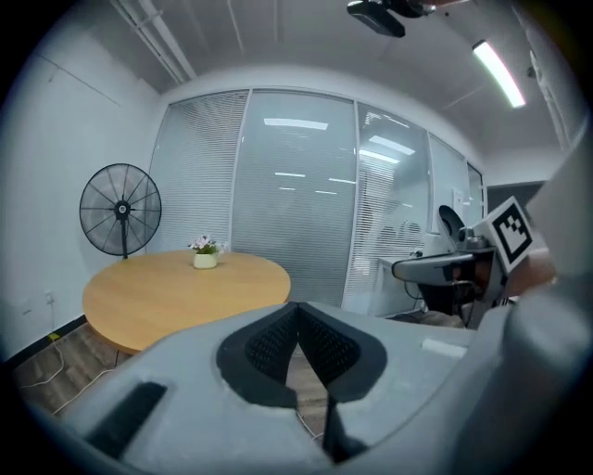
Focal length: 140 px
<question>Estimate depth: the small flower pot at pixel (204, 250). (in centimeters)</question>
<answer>65.2 centimeters.</answer>
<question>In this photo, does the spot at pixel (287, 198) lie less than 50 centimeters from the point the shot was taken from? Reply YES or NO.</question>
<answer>NO.</answer>
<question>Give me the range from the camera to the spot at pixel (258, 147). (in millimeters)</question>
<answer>1097 millimeters.</answer>
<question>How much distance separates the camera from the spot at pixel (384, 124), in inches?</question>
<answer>45.9 inches.</answer>
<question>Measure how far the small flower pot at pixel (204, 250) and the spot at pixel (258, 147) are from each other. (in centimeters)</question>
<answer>96.4 centimeters.</answer>
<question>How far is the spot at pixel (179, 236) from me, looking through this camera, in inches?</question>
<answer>43.5 inches.</answer>
